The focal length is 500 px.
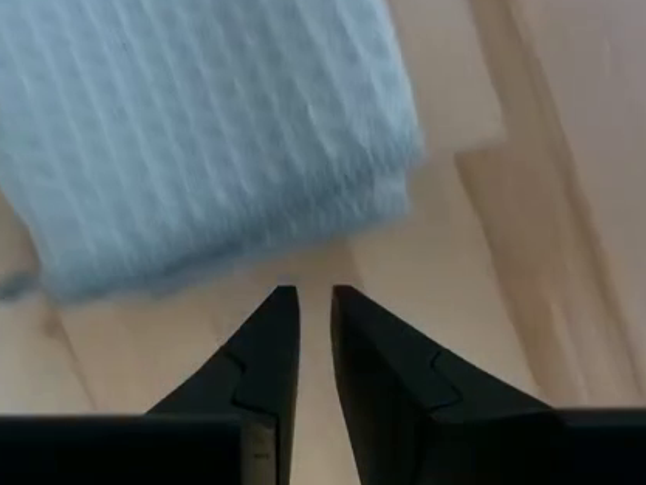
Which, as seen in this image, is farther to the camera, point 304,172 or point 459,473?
point 304,172

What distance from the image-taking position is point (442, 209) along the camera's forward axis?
0.125 m

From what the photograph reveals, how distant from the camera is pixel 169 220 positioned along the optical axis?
0.348ft

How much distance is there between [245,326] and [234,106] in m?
0.047

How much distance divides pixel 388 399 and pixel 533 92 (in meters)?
0.082

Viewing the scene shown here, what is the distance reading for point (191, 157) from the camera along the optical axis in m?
0.106

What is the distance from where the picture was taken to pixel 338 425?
0.140 meters

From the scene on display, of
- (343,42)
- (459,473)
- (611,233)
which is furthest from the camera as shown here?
(611,233)

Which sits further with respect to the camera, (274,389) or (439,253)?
(439,253)

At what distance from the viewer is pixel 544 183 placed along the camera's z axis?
12.2cm

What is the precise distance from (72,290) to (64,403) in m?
0.061

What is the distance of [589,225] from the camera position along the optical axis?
0.402 ft

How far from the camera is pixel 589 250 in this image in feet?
0.406

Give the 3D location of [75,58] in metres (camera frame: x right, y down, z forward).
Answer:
(-0.055, -0.041, 0.105)

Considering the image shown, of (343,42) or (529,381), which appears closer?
(343,42)

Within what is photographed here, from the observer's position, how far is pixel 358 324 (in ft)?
0.283

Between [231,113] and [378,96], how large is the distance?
3.0 centimetres

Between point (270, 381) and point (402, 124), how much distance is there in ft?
0.193

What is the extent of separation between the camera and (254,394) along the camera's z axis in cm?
6.2

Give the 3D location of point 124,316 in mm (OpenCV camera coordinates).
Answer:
(-57, 21, 140)

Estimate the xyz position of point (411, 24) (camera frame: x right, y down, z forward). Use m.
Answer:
(0.020, -0.051, 0.117)

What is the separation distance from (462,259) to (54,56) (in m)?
0.106

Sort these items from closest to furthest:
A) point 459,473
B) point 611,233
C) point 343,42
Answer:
point 459,473 → point 343,42 → point 611,233
